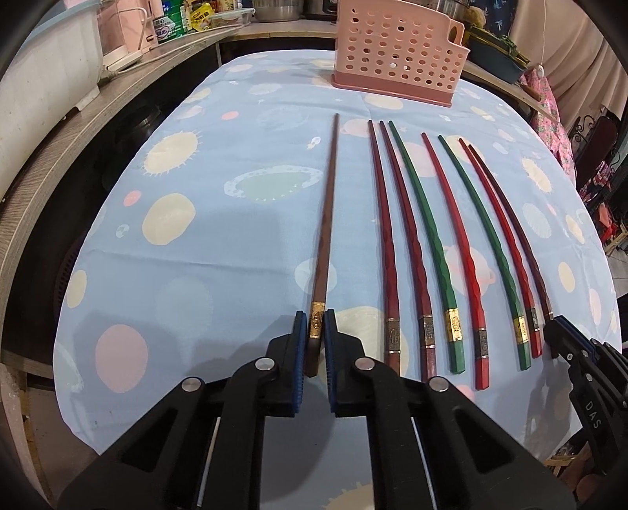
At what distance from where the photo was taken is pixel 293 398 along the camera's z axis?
0.218 ft

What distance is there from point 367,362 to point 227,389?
1.89 inches

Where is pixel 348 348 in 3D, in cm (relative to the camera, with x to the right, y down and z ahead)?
(1.3, 3.8, 9.1)

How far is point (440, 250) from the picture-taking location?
0.491ft

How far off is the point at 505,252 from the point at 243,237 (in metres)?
0.20

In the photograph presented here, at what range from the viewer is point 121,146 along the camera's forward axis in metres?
0.35

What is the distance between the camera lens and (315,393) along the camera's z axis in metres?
0.11

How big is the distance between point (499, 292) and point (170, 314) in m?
0.22

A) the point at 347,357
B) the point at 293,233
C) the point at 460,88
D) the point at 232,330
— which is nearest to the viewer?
the point at 347,357

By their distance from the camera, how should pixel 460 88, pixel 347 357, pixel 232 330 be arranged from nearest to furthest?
pixel 347 357, pixel 232 330, pixel 460 88

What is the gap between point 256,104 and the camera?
9.47 inches

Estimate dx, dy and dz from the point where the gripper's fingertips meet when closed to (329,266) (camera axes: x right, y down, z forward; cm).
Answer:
(0.9, -2.7, 1.4)

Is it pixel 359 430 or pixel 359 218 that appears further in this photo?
pixel 359 218

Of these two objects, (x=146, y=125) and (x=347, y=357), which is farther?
(x=146, y=125)

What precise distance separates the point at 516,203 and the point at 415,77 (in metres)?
0.21

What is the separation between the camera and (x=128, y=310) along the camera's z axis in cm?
12.3

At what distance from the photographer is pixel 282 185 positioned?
0.574 ft

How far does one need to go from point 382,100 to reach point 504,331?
28.8 centimetres

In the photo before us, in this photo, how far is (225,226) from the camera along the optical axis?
0.512 feet

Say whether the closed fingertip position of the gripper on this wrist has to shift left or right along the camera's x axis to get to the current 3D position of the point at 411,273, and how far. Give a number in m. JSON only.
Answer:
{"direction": "right", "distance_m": 0.062}

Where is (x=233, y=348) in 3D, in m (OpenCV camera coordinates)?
(-0.044, 0.051, 0.119)

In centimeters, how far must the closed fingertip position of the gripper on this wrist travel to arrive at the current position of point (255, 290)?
3.7

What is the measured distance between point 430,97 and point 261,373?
1.254 feet

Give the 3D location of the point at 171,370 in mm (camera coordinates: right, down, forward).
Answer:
(-82, 66, 109)

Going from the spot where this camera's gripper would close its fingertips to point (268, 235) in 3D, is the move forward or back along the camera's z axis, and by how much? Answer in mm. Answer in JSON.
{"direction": "forward", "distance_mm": 23}

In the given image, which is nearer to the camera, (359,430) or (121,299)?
(359,430)

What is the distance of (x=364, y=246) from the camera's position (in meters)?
0.15
